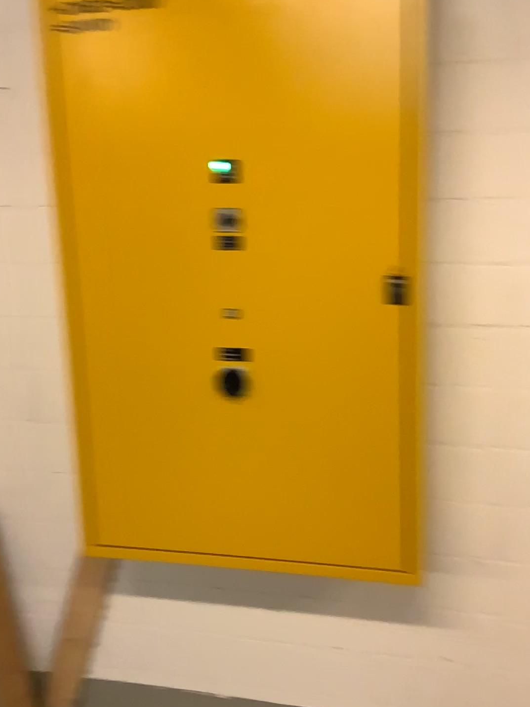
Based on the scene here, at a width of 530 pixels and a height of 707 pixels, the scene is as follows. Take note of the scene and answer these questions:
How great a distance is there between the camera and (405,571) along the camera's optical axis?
2.02 m

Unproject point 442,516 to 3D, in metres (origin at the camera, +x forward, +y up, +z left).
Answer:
(2.02, -0.41, -0.45)

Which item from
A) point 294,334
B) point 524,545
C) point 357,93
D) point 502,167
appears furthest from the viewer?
point 524,545

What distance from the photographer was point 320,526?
5.74 ft

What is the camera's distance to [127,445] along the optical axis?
1811 millimetres

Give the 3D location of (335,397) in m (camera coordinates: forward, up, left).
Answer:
(1.68, -0.09, -0.15)

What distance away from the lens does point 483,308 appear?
188cm

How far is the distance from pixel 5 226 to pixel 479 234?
1208mm

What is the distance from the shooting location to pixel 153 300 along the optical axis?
1712 mm

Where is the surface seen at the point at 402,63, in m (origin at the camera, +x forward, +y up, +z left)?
(1.68, 0.62, -0.30)

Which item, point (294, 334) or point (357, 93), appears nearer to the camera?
point (357, 93)

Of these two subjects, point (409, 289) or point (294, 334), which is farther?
point (409, 289)

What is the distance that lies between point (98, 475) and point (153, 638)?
690 mm

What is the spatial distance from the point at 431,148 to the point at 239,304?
60 cm

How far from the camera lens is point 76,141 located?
1.67 m

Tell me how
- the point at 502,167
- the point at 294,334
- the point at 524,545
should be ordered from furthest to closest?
1. the point at 524,545
2. the point at 502,167
3. the point at 294,334

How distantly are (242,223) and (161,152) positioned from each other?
0.23m

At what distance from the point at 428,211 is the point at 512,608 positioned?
1.03 metres

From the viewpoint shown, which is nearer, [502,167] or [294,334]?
[294,334]

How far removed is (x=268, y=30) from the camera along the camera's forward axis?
1.53 metres

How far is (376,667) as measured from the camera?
2167 mm

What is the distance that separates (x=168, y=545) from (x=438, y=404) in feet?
2.41

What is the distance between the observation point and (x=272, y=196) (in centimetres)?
161
